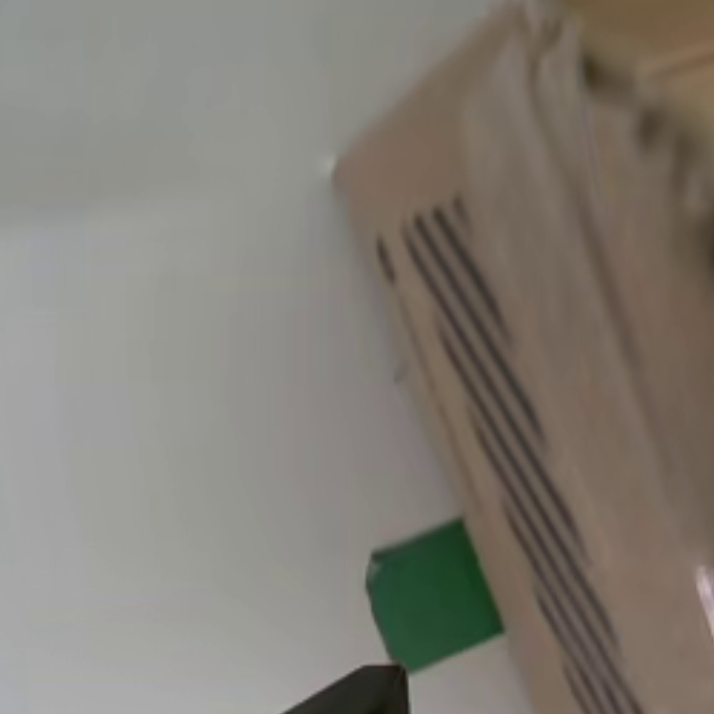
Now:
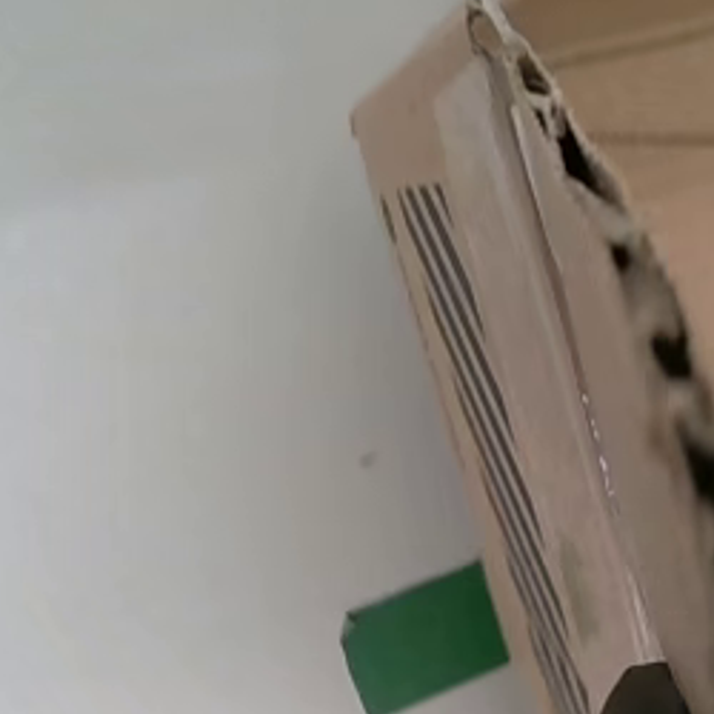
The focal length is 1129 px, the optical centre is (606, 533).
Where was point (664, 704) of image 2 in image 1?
on the gripper
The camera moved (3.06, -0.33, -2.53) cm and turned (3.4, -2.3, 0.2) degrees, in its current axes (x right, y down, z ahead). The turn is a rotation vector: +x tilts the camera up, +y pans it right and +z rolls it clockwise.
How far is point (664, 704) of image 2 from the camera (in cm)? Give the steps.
Match in image 1: it moves with the camera, so can't triangulate
Depth by eye ≈ 9.4 cm
